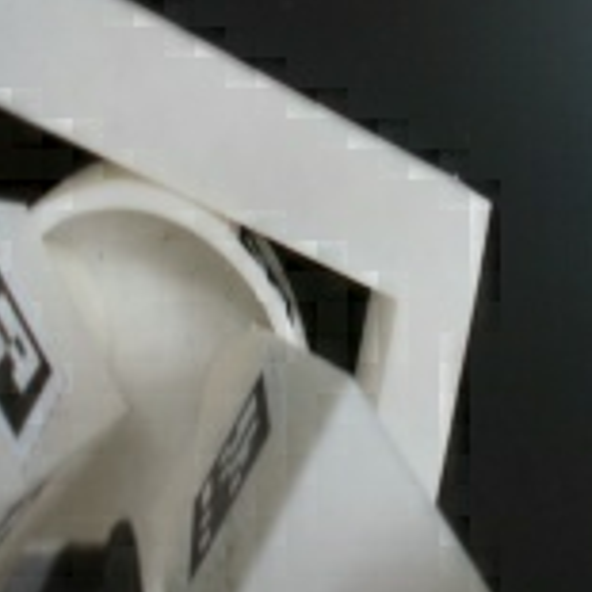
Point (479, 540) is how far from the camera?
A) 19.3 cm
B) 10.8 cm
C) 61.1 cm
D) 34.3 cm
Answer:
A
Which would the camera see as farther away: point (215, 513) or point (544, 311)?
A) point (215, 513)
B) point (544, 311)
Answer:
B
Which is closer to where the photo was taken from, point (509, 238) or point (82, 200)?
A) point (82, 200)
B) point (509, 238)
Answer:
A
More than 33 cm between the camera and point (360, 97)?
A) Yes
B) No
Answer:
B
Compute the norm of the vector from point (269, 265) to point (360, 97).
A) 16.1 cm
B) 7.9 cm
C) 3.9 cm
D) 1.9 cm
Answer:
C
distance from camera to point (269, 265)?
A) 31.5 cm
B) 16.2 cm
Answer:
B
